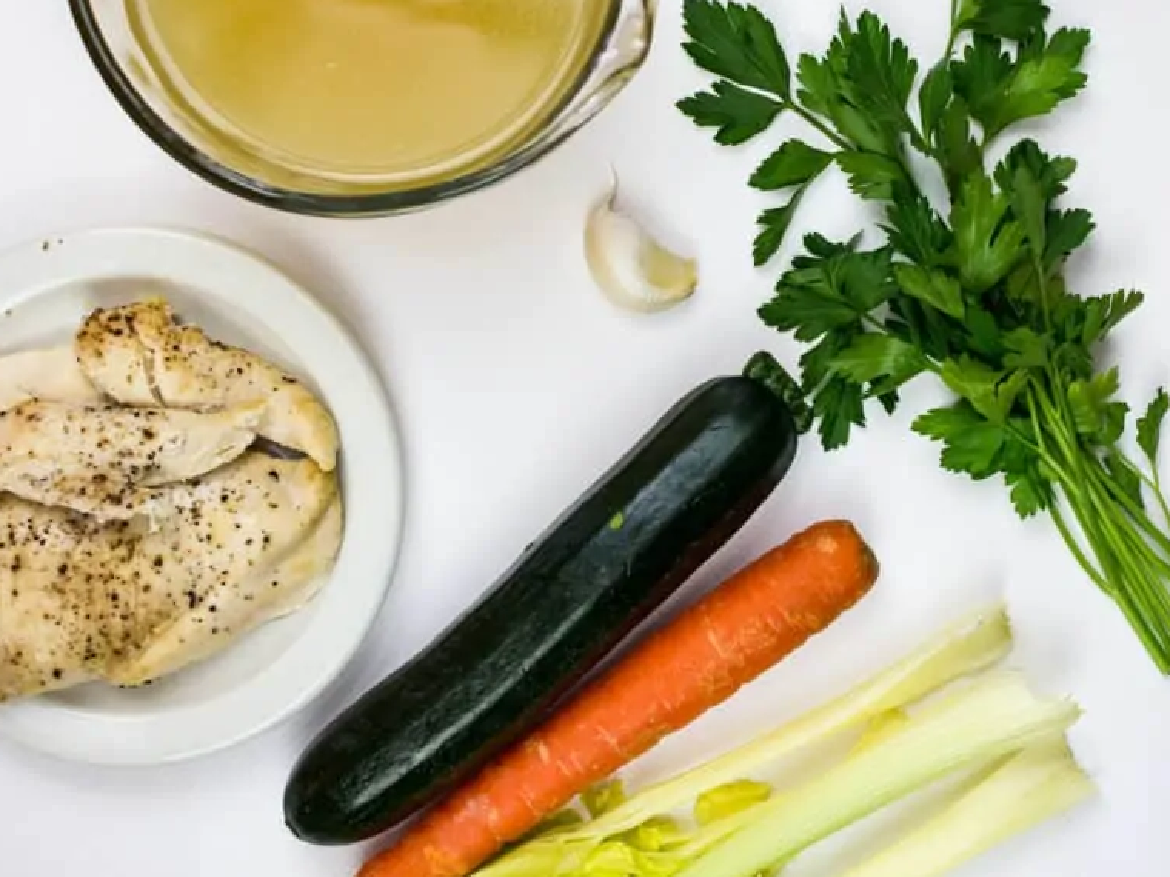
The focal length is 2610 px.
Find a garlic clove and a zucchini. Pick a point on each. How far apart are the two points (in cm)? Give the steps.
Garlic clove: pixel (635, 262), depth ~ 74.5 cm
Zucchini: pixel (554, 613), depth ~ 73.7 cm
Difference in the image plane ~ 10.2 cm
Depth difference = 74.5 - 73.7 = 0.8 cm
Total distance = sqrt(difference in the image plane**2 + depth difference**2) = sqrt(10.2**2 + 0.8**2) = 10.2 cm
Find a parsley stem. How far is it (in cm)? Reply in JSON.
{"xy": [1115, 546], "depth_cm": 73.4}
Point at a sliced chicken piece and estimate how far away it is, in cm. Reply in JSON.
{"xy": [97, 451], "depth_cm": 72.6}
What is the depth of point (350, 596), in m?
0.736
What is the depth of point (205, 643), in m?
0.729
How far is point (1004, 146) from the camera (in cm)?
75.5
